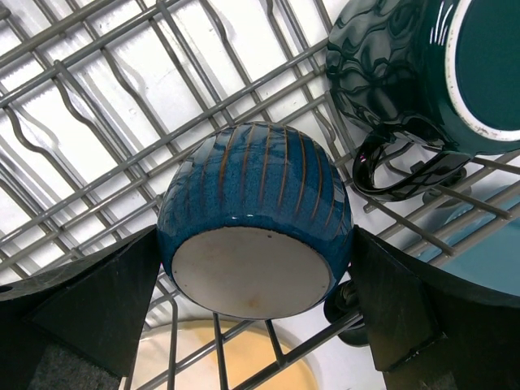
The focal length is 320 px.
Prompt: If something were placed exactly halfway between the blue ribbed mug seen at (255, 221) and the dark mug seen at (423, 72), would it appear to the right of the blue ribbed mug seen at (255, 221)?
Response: yes

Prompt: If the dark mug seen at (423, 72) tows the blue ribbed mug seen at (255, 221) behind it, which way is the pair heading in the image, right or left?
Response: right

